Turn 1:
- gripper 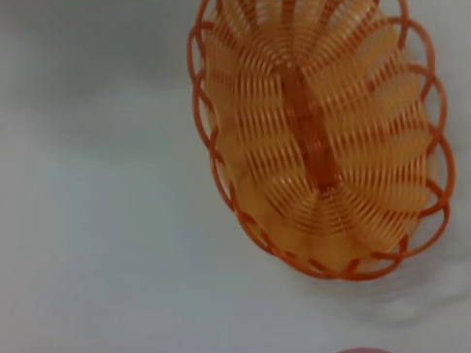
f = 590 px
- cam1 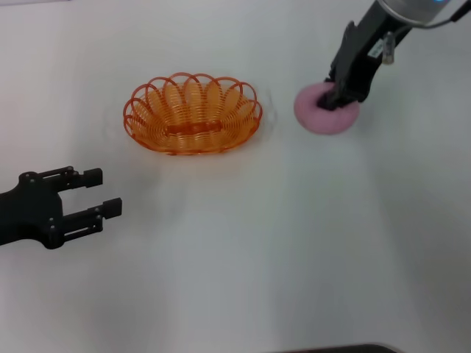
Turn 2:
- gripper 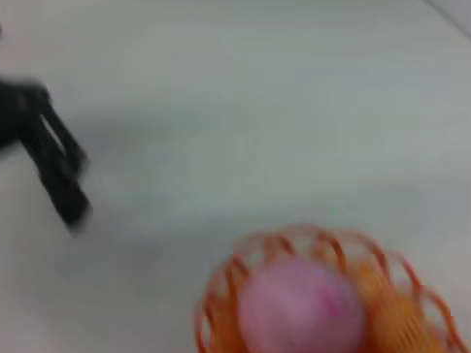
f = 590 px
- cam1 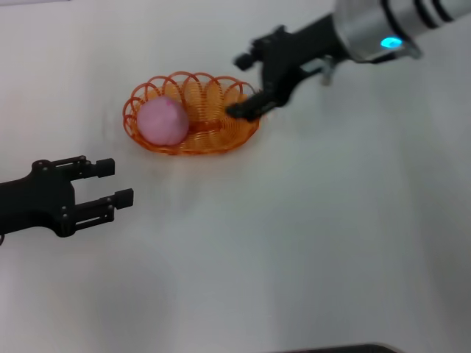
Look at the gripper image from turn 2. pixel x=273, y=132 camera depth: 46.7 centimetres
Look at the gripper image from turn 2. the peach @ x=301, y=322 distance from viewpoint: 27.3 centimetres
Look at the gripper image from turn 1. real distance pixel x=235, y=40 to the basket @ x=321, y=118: 6.5 centimetres
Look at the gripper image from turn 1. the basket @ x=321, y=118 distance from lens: 32.9 centimetres
